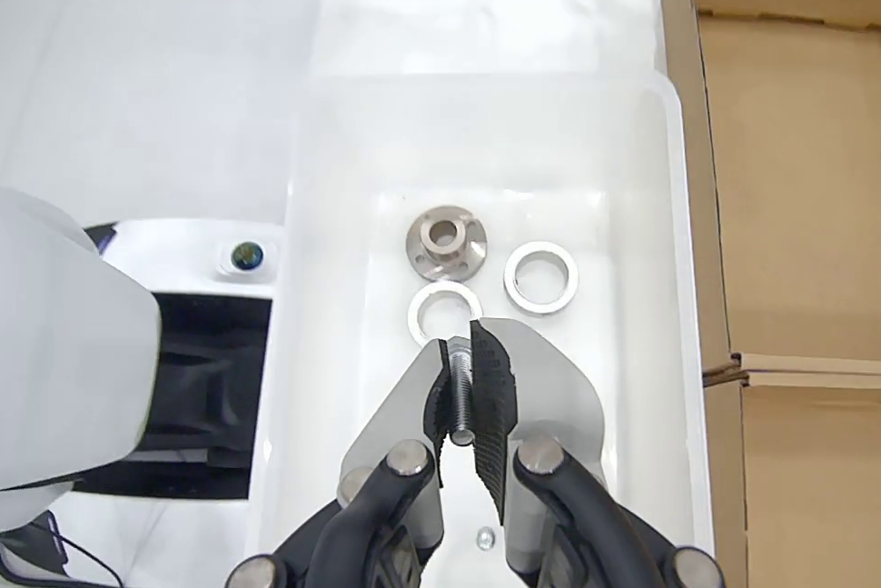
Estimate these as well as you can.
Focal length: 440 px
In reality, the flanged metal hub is 55mm wide.
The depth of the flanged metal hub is 298mm.
